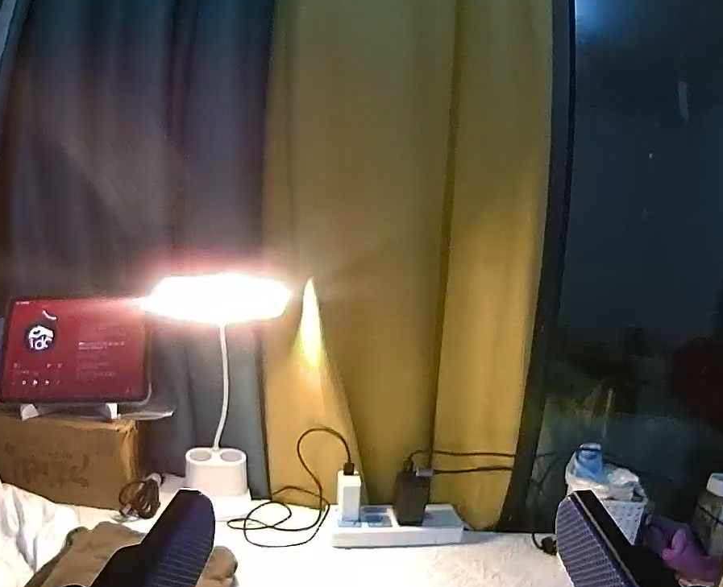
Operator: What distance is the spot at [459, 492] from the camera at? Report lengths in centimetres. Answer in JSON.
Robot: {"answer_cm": 66.2}
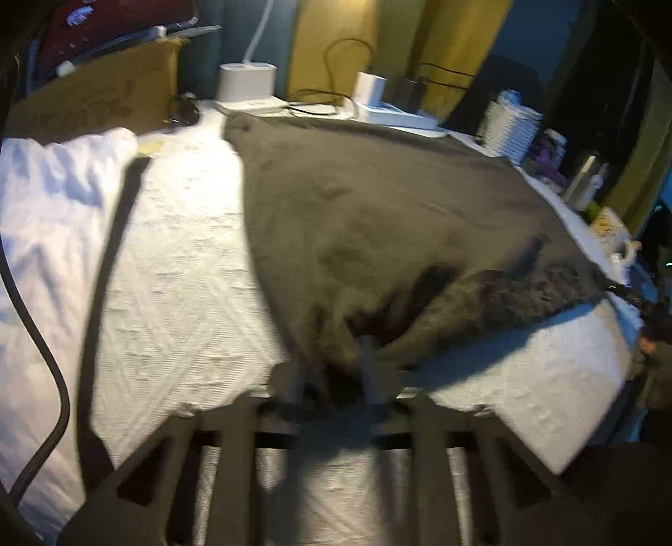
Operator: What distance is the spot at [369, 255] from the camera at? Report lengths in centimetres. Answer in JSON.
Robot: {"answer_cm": 15.3}
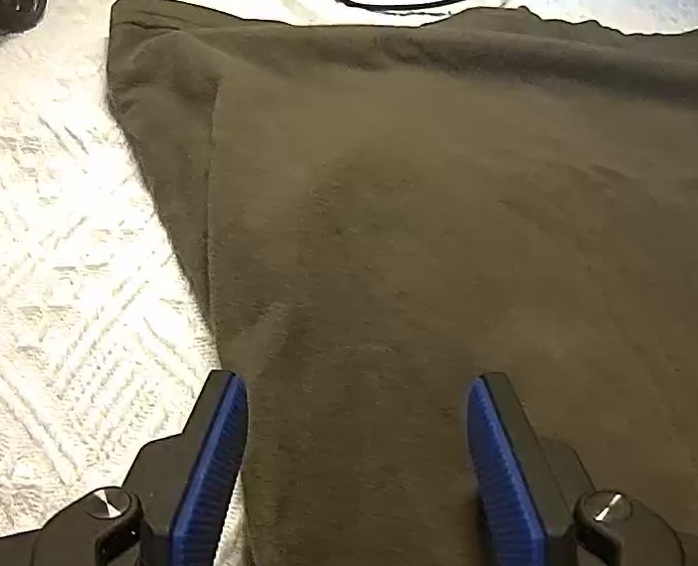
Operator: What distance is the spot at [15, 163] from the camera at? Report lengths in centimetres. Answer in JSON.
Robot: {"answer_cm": 18.8}
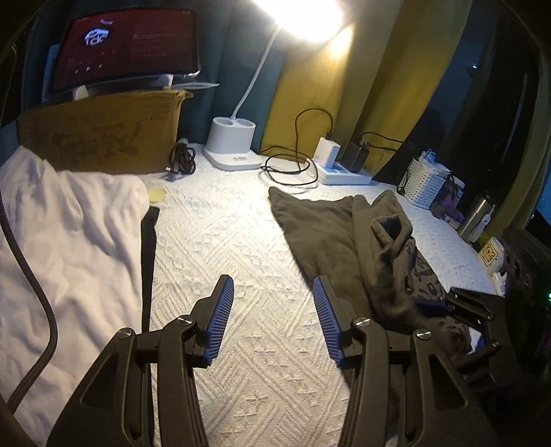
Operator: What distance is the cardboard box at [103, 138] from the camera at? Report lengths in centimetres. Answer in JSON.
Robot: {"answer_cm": 20.0}
